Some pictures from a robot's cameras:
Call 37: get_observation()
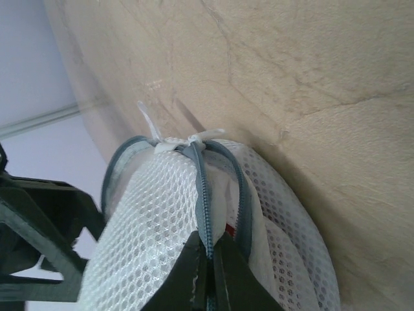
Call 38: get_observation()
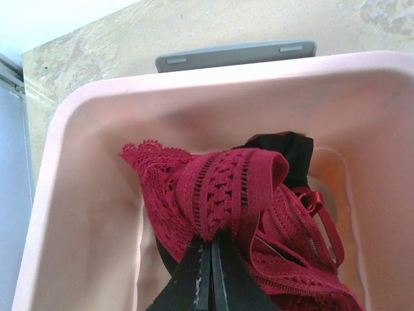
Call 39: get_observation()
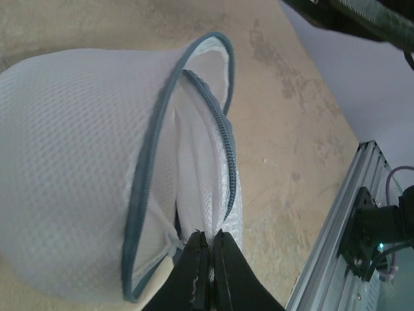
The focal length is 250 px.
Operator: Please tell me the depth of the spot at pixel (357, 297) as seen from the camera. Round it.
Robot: about 38 centimetres
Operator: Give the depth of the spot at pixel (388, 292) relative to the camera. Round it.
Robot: about 45 centimetres
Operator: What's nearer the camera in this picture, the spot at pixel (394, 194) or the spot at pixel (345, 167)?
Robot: the spot at pixel (345, 167)
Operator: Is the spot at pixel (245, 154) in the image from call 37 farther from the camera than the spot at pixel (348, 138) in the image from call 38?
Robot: nope
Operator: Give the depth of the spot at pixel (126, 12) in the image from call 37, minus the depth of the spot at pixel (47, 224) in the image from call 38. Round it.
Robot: 9 centimetres
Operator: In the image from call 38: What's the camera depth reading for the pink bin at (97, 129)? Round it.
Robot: about 17 centimetres
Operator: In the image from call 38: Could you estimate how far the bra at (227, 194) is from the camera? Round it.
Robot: about 8 centimetres
